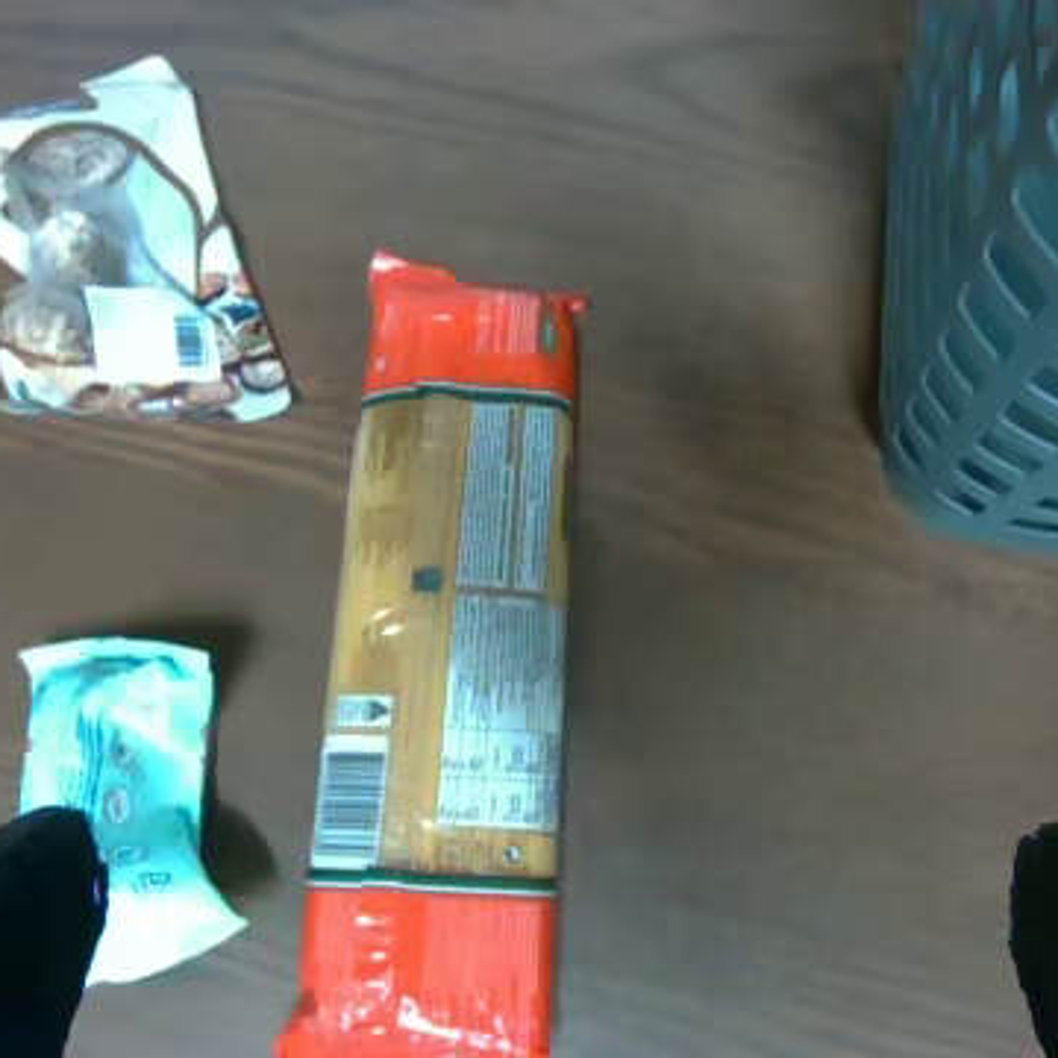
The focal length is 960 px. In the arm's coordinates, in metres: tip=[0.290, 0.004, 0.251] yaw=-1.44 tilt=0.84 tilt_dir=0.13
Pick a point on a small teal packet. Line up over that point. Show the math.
Small teal packet: at (124, 794)
Spot straight below the gripper: (544, 898)
Offset right in the image ≈ -0.143 m
Offset up in the image ≈ 0.031 m
Image right, in the arm's axes = (cos(yaw), sin(yaw)) = (cos(-1.44), sin(-1.44)) = (0.130, -0.991)
Image up, in the arm's axes = (-sin(yaw), cos(yaw)) = (0.991, 0.130)
Move = offset right × image right + offset up × image up = -0.143 × (0.130, -0.991) + 0.031 × (0.991, 0.130) = (0.012, 0.146) m
Target = tip + move = (0.290, 0.004) + (0.012, 0.146) = (0.302, 0.150) m
Distance to move = √(0.012² + 0.146²) = 0.146 m
Lined up already (within 0.02 m)? 0.146 ≥ 0.02, so no
